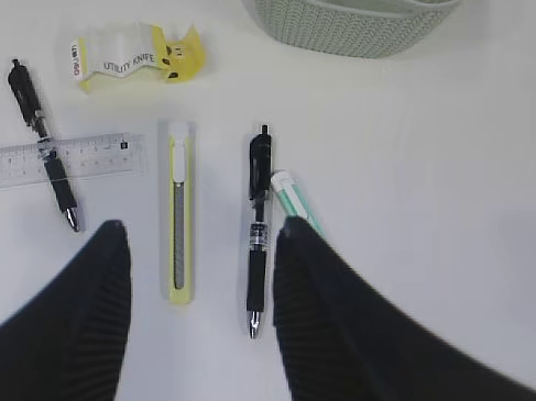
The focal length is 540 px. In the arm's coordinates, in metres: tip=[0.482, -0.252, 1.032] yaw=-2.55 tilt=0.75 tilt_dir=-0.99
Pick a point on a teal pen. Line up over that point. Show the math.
Teal pen: at (288, 196)
Spot straight below the gripper: (189, 281)
Gap right in the picture ≈ 0.068 m
Gap up in the picture ≈ 0.055 m
Picture right, in the arm's axes = (cos(yaw), sin(yaw)) = (cos(-2.55), sin(-2.55)) = (-0.830, -0.558)
Picture up, in the arm's axes = (-sin(yaw), cos(yaw)) = (0.558, -0.830)
Move = gap right * picture right + gap up * picture up = 0.068 * (-0.830, -0.558) + 0.055 * (0.558, -0.830) = (-0.026, -0.084) m
Target = tip + move = (0.482, -0.252) + (-0.026, -0.084) = (0.456, -0.336) m
Length of the move = sqrt((-0.026)^2 + (-0.084)^2) = 0.088 m
Lined up before moving (within 0.02 m)? 0.088 >= 0.02, so no
